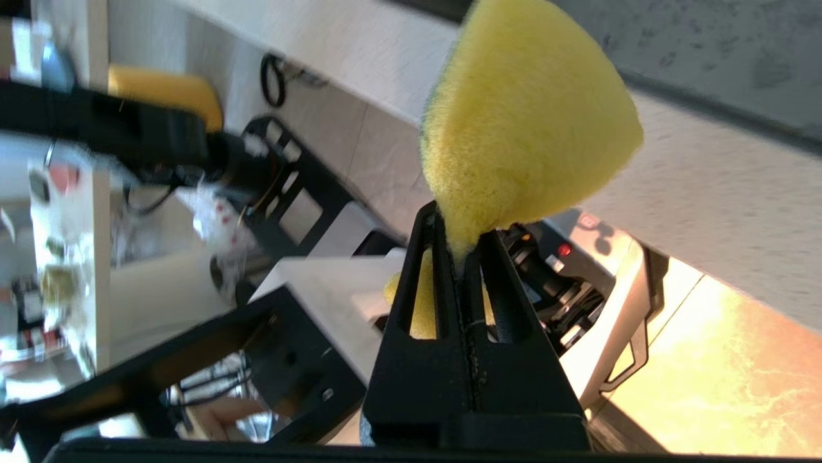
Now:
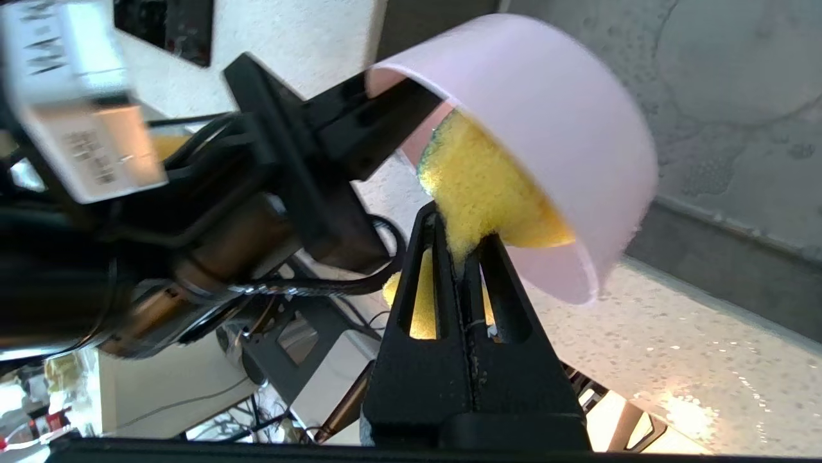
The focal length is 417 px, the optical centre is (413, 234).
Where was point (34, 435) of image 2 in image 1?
[29, 345]
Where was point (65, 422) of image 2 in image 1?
[60, 337]
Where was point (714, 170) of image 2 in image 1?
[723, 49]
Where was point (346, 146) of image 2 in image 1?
out of view
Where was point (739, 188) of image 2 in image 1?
[745, 66]
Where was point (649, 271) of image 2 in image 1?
[654, 97]
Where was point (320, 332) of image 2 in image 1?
[323, 207]
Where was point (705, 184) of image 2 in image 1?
[712, 64]
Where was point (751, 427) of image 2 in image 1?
[737, 237]
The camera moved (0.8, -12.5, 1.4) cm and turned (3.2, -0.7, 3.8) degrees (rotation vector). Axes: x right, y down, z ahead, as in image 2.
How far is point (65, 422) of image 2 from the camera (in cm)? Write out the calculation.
Match in image 1: (60, 337)
Lens distortion: small
Corrected for the turn = (60, 337) rotated by (-3.2, 0.7, -3.8) degrees = (71, 384)
Shift in y = 384 - 422 = -38 px
Pixels from centre = 384 - 234 = 150 px
Depth = (focal length * move down - pixels from centre * move ahead) / shift = (417 * (-12.5) - 150 * 1.4) / (-38) = (-5212.5 - 210) / (-38) = -5422.5 / (-38) = 142.7 cm
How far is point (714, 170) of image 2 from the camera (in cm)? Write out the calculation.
Match in image 1: (723, 49)
Lens distortion: small
Corrected for the turn = (723, 49) rotated by (-3.2, 0.7, -3.8) degrees = (711, 55)
Shift in y = 55 - 170 = -115 px
Pixels from centre = 55 - 234 = -179 px
Depth = (focal length * move down - pixels from centre * move ahead) / shift = (417 * (-12.5) - (-179) * 1.4) / (-115) = (-5212.5 - (-250.6)) / (-115) = -4961.9 / (-115) = 43.1 cm
